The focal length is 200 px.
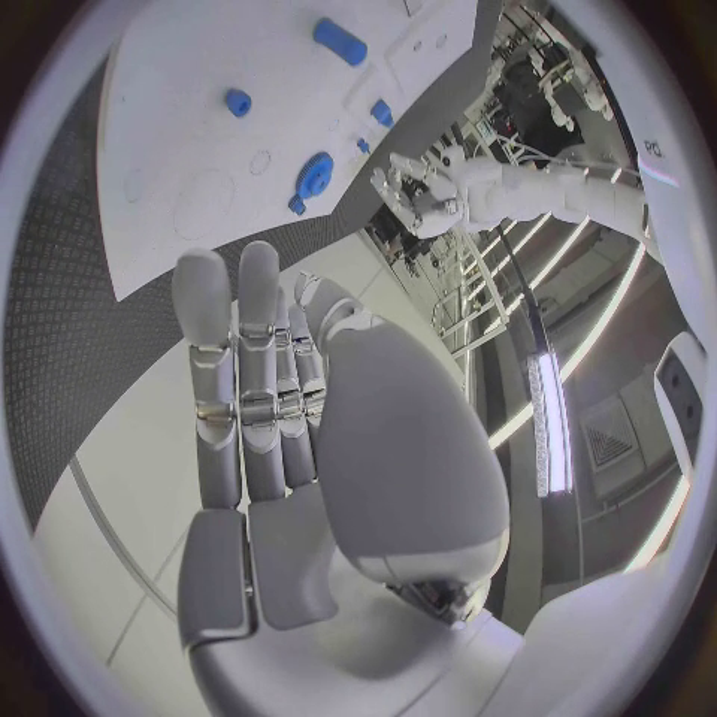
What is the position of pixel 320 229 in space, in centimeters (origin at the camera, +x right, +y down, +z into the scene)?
(-7.1, -23.3, 41.7)

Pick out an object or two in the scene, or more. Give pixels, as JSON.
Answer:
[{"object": "board", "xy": [194, 105]}]

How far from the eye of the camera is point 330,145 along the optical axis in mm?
200

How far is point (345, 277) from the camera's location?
1073 millimetres

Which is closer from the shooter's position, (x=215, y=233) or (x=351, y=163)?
(x=215, y=233)

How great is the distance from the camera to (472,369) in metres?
2.356

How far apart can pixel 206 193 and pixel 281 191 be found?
106mm

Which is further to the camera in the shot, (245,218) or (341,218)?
(341,218)

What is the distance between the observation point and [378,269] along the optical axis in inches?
45.00

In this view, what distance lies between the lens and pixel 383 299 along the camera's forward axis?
114.0 cm

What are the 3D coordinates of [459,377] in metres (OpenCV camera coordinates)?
(0.760, 0.109, 1.302)

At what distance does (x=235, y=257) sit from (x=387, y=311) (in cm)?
98.2

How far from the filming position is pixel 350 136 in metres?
0.208

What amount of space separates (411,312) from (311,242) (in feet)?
2.911

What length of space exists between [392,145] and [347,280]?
0.763m

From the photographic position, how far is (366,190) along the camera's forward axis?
430 millimetres

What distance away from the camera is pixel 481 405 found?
224.5 centimetres

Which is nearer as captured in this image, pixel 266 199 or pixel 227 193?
pixel 227 193
